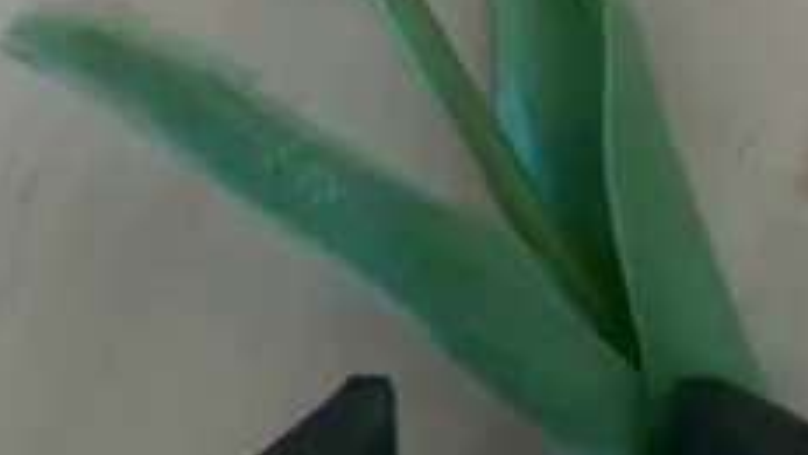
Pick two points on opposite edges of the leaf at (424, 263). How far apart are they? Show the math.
Actual size: about 7.2 cm
Edge pixels: (83, 15), (649, 427)
Size in the image = sqrt((649 - 83)^2 + (427 - 15)^2) = 700 px
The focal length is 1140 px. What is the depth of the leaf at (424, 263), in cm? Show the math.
Distance = focal length * actual size / size in the image = 1140 * 7.2 / 700 = 11.7 cm
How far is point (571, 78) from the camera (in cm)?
11.3
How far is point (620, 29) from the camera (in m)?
0.114
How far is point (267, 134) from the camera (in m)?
0.117
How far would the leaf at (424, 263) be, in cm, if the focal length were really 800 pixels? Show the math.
Distance = focal length * actual size / size in the image = 800 * 7.2 / 700 = 8.2 cm
